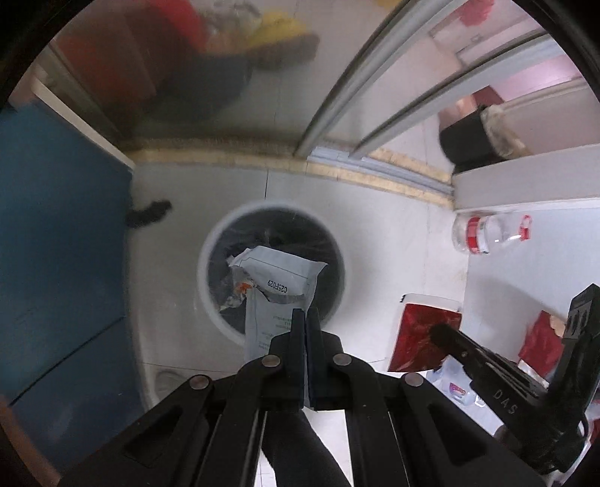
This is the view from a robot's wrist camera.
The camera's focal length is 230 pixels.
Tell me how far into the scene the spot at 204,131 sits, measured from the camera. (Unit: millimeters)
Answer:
504 millimeters
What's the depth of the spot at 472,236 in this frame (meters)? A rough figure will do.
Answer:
0.70 meters
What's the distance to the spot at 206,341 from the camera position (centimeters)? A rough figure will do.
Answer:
58 centimeters
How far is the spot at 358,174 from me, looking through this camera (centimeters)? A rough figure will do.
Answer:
69 centimeters
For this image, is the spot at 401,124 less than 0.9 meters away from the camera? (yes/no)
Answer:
yes
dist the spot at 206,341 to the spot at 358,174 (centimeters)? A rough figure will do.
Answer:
69 centimeters
